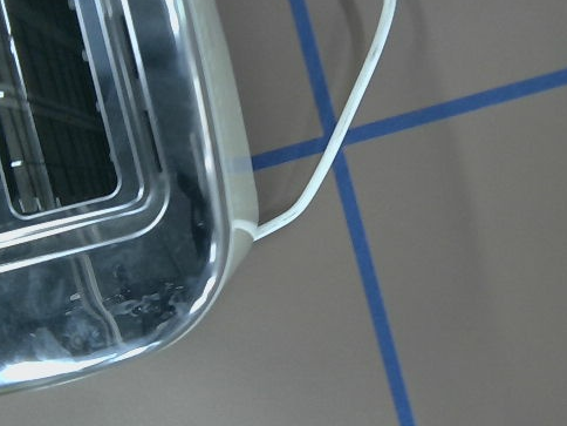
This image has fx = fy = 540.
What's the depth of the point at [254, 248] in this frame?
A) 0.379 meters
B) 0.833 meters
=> A
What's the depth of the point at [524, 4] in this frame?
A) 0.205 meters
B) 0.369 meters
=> B
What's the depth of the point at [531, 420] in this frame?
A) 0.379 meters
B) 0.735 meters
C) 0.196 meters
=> A
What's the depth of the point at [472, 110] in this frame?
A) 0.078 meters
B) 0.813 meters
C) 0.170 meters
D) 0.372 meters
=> D
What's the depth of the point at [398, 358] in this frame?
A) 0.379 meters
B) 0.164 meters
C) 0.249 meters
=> A
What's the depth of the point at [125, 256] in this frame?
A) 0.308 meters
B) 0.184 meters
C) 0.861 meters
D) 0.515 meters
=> B
